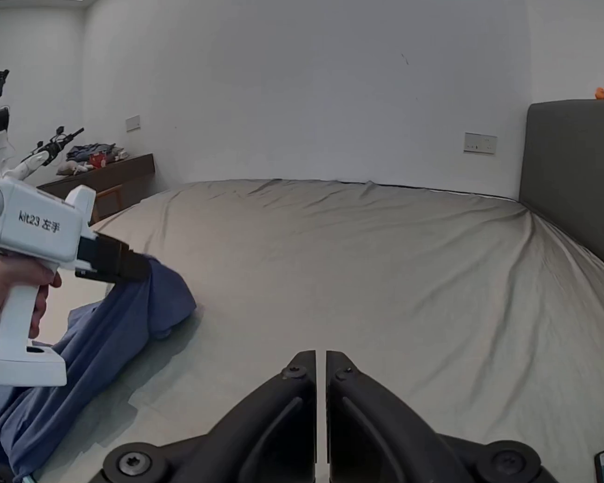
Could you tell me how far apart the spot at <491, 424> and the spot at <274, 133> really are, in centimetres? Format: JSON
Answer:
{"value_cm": 140}
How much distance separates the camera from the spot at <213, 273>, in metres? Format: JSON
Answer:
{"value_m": 0.57}
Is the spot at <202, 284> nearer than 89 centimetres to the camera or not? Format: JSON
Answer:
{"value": true}
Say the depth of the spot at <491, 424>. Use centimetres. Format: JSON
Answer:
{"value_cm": 20}
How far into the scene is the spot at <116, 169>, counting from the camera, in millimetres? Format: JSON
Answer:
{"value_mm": 1334}
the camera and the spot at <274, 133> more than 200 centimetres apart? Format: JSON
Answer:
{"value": false}
